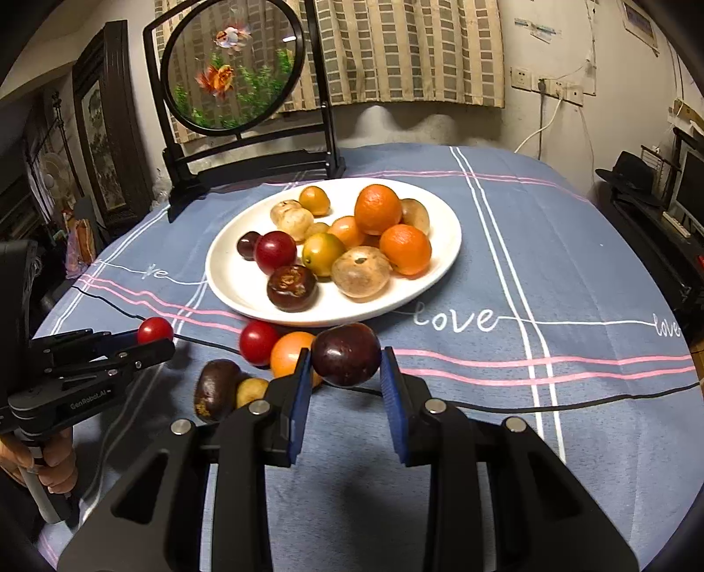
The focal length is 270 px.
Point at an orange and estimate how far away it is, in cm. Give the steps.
Position in the image: (404, 245)
Opposite edges: (392, 226), (423, 271)
Size in the image = sqrt((423 - 392)^2 + (271 - 226)^2) = 55 px
Real size: about 4.3 cm
Distance = focal length * real size / size in the image = 270 * 4.3 / 55 = 21.1 cm
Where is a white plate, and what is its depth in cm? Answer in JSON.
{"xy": [236, 280], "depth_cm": 24.5}
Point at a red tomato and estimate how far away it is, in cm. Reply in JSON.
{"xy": [258, 338], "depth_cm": 17.4}
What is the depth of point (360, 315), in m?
0.168
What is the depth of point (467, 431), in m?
0.063
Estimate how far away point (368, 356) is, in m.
0.112
